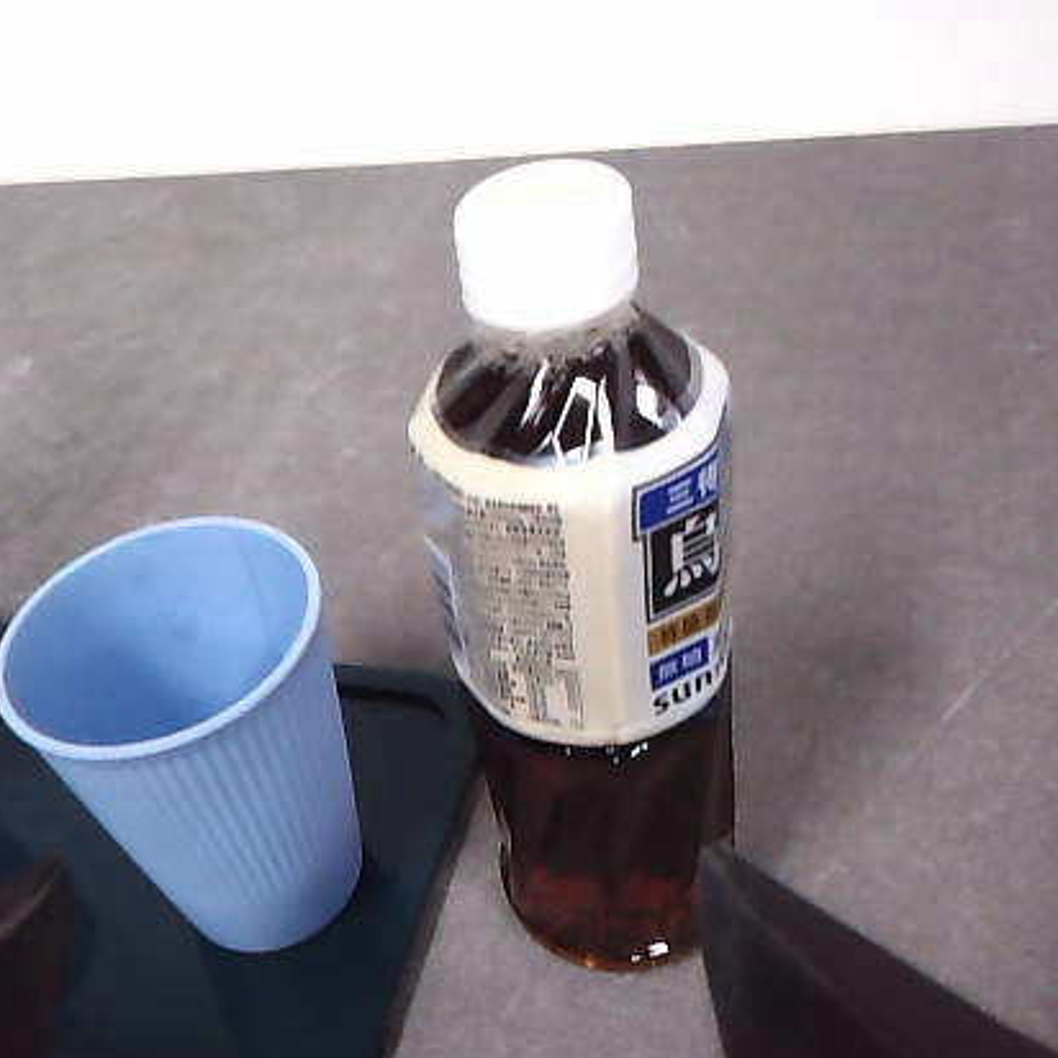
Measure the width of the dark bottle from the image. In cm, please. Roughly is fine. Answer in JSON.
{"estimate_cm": 6}

